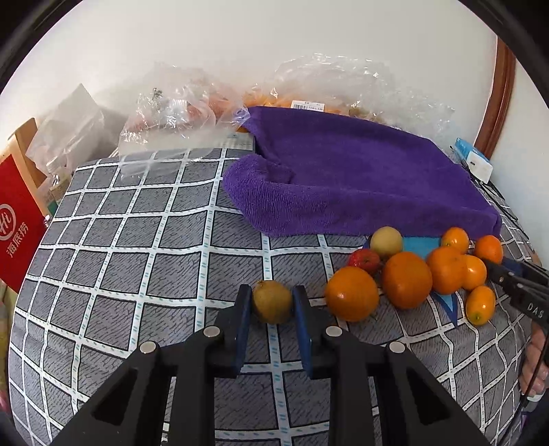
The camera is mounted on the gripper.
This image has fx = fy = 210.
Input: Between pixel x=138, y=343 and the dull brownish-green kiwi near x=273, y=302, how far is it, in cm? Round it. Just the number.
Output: 8
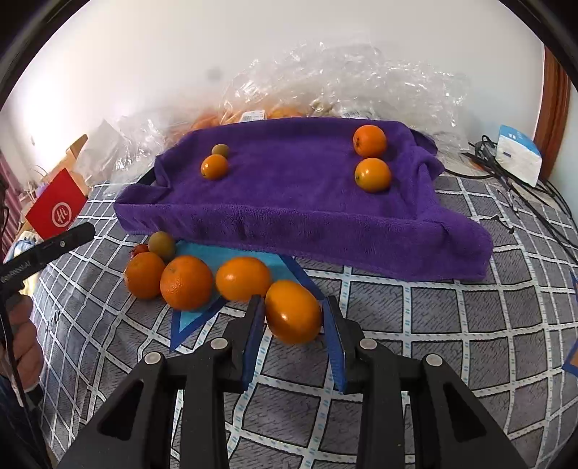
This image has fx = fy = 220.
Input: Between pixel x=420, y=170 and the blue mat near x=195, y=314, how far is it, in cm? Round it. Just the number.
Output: 22
